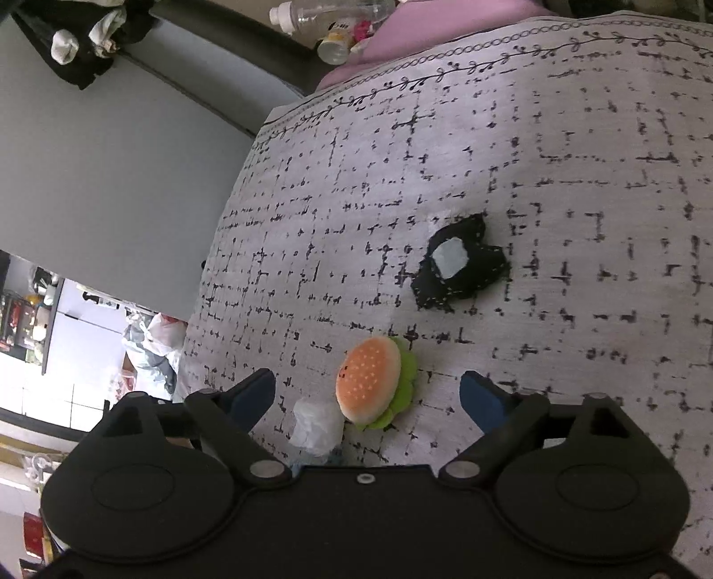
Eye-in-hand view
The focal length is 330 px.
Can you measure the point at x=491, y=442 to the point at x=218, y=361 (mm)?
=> 370
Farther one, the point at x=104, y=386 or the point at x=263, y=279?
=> point at x=104, y=386
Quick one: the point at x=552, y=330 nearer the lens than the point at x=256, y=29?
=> Yes
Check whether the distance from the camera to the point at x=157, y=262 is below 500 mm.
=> No
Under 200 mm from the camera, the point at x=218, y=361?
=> No
